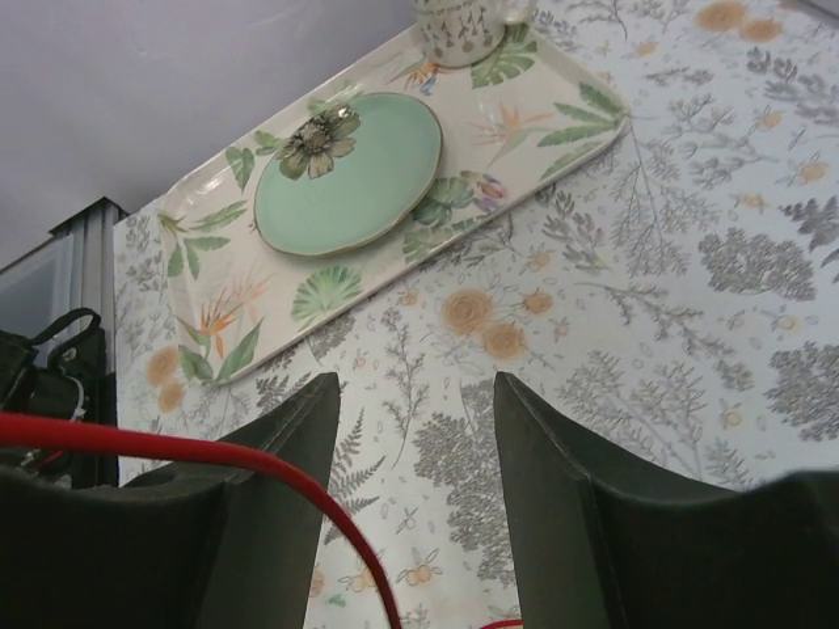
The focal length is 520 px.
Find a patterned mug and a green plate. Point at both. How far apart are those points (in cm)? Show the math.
Patterned mug: at (462, 32), depth ≈ 50.0 cm
Green plate: at (357, 167), depth ≈ 50.3 cm
Difference in the image plane ≈ 16.7 cm
Depth difference = 50.3 - 50.0 = 0.3 cm
Total distance = sqrt(difference in the image plane^2 + depth difference^2) = sqrt(16.7^2 + 0.3^2) = 16.7 cm
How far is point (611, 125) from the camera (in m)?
0.433
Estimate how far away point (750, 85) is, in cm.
40.8
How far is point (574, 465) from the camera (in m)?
0.081
